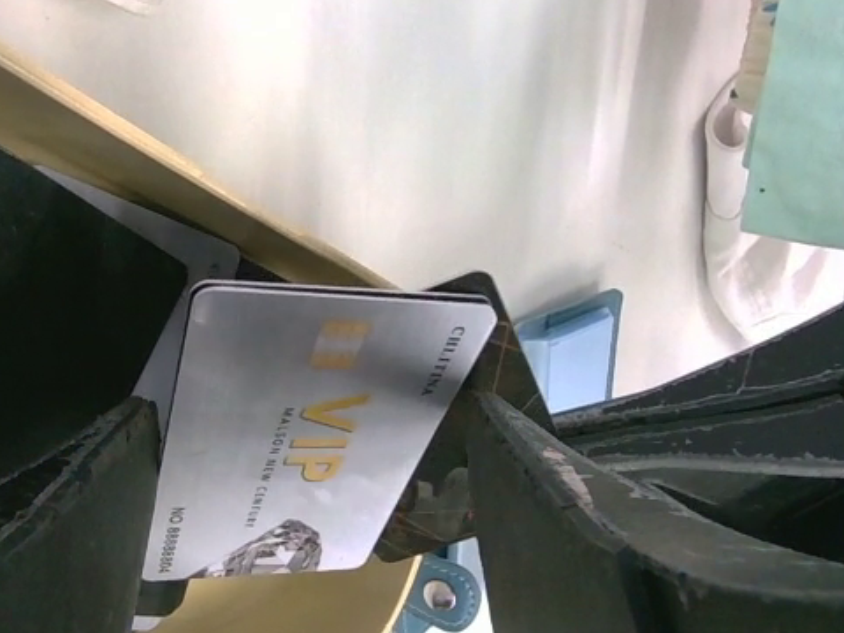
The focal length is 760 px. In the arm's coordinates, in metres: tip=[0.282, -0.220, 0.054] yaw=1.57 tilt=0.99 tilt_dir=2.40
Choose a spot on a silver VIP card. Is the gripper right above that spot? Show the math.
Silver VIP card: pixel (320, 366)
Spot straight below the gripper: (309, 410)
Gap right in the picture ≈ -0.005 m
Gap up in the picture ≈ 0.012 m
Picture right, in the arm's axes = (cos(yaw), sin(yaw)) = (cos(1.57), sin(1.57)) = (0.001, 1.000)
Picture up, in the arm's axes = (-sin(yaw), cos(yaw)) = (-1.000, 0.001)
Move = gap right × picture right + gap up × picture up = -0.005 × (0.001, 1.000) + 0.012 × (-1.000, 0.001) = (-0.012, -0.005) m
Target = tip + move = (0.282, -0.220) + (-0.012, -0.005) = (0.270, -0.225) m
Distance to move = √((-0.012)² + (-0.005)²) = 0.013 m
Lined up (within 0.02 m)? 0.013 < 0.02, so yes
